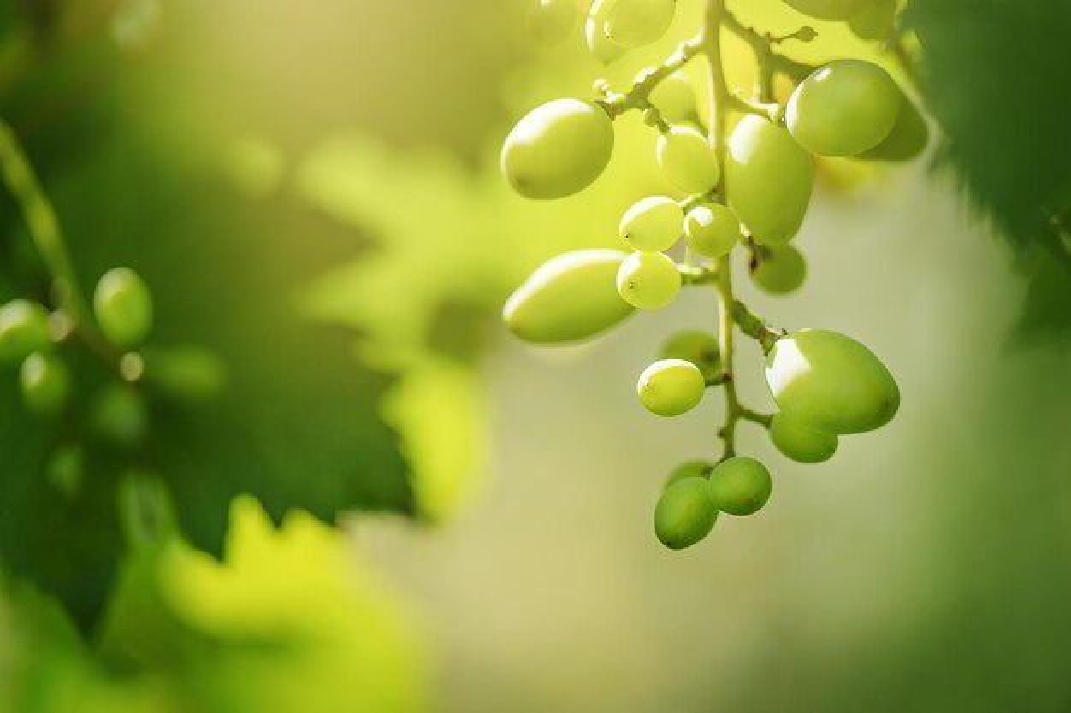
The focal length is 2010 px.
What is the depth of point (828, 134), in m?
0.289
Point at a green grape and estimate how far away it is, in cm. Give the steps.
Pixel: (830, 382)
Edge pixels: (767, 356), (895, 409)
Size in pixels = √((895 − 767)² + (409 − 356)²) = 139 px
Actual size ≈ 2.0 cm
Distance = focal length × actual size ÷ size in pixels = 2010 × 2.0 ÷ 139 = 28.9 cm
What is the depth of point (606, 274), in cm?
32.1
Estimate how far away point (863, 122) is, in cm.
28.7
